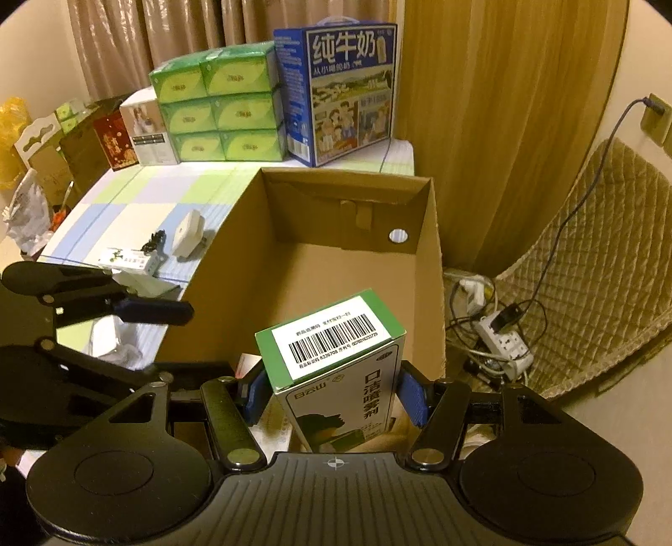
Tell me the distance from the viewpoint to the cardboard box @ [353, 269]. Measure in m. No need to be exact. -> Around 0.42 m
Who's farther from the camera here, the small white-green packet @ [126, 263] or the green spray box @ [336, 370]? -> The small white-green packet
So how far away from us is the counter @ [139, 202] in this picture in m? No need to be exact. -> Around 0.55 m
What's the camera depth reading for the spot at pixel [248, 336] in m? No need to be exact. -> Around 0.36 m
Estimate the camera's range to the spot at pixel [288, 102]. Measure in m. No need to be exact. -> Around 0.50 m
